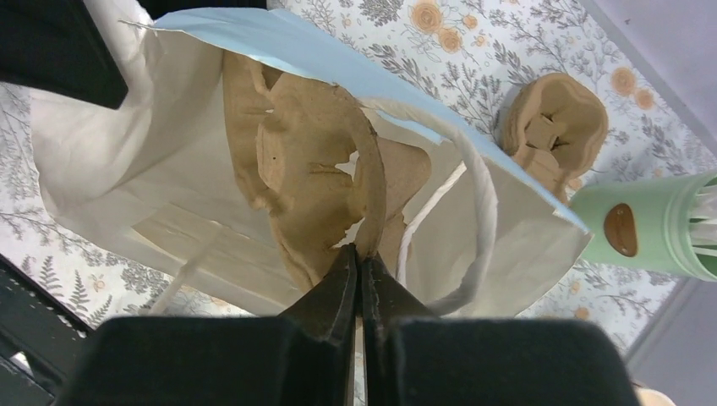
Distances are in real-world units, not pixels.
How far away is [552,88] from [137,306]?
1.699 feet

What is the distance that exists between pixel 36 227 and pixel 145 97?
0.311m

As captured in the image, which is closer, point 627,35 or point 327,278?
point 327,278

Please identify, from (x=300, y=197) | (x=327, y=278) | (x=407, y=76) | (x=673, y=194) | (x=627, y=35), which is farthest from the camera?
(x=627, y=35)

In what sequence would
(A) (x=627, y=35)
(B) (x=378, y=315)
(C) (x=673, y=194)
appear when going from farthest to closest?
(A) (x=627, y=35) > (C) (x=673, y=194) > (B) (x=378, y=315)

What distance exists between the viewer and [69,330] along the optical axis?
37.9 centimetres

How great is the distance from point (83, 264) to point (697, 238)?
600 mm

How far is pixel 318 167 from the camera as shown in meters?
0.158

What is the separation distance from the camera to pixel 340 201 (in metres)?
0.161

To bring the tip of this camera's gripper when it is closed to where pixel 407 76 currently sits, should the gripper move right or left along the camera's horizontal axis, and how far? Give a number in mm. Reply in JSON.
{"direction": "right", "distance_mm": 57}

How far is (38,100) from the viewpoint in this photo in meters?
0.158

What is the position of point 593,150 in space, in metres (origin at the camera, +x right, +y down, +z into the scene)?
(0.262, -0.065, 0.410)

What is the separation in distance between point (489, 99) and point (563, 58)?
0.413 feet

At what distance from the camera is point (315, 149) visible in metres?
0.155

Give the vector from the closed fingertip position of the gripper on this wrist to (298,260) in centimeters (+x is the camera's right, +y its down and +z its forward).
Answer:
(-2.8, 0.5, 1.4)

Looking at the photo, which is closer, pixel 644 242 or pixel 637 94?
pixel 644 242

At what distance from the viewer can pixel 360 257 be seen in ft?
0.424

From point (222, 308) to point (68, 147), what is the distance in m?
0.273

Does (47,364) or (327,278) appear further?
(47,364)

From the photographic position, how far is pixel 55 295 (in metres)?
0.377

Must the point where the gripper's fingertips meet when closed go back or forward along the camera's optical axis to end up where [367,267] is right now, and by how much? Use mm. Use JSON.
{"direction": "back", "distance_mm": 35}

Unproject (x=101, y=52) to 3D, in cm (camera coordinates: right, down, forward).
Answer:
(-10.9, -6.5, 15.1)

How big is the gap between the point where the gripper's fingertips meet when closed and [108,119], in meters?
0.139

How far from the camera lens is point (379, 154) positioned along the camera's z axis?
0.124 meters

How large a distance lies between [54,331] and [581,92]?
2.046 ft

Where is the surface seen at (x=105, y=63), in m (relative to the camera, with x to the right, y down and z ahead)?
(-0.109, -0.061, 0.154)

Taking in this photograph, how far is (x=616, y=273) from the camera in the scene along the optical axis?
0.493 m
